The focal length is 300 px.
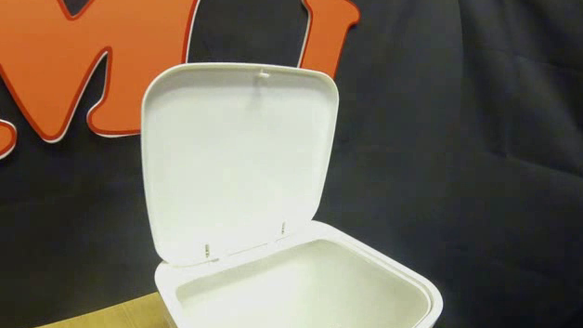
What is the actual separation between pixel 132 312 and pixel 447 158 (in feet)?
2.93

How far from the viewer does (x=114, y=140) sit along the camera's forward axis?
0.35 meters

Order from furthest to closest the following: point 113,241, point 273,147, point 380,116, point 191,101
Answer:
1. point 380,116
2. point 113,241
3. point 273,147
4. point 191,101

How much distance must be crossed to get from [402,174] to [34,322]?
2.998 feet

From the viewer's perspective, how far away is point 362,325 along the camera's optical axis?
30.6cm

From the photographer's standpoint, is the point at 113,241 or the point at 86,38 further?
the point at 113,241

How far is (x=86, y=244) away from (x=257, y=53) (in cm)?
43.5

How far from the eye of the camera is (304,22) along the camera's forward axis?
0.50 meters

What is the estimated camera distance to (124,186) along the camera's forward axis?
1.249ft

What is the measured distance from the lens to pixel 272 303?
1.189ft

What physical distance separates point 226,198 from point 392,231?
2.297 ft

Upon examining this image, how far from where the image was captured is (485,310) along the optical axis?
74.9 centimetres

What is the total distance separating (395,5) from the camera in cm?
56.9

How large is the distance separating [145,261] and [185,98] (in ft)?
1.21

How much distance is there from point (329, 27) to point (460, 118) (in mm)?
472

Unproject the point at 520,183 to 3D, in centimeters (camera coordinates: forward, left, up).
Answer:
(72.1, -71.0, -3.0)

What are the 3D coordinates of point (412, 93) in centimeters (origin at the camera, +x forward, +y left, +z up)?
(67.1, -29.5, 20.4)

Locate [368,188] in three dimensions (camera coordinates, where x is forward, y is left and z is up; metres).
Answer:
(0.745, -0.198, -0.066)

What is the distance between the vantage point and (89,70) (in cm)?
29.3

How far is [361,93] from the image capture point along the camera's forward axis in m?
0.64

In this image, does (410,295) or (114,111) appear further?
(114,111)

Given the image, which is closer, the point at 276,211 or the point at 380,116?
the point at 276,211

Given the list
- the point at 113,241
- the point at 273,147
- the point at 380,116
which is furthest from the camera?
the point at 380,116
